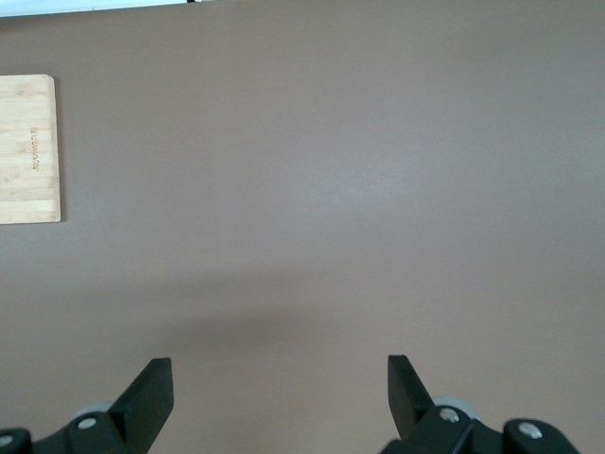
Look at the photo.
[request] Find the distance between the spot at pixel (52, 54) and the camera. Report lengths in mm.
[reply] 601mm
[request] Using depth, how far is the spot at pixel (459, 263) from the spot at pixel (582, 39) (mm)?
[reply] 410mm
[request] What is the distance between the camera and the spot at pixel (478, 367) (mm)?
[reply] 599mm
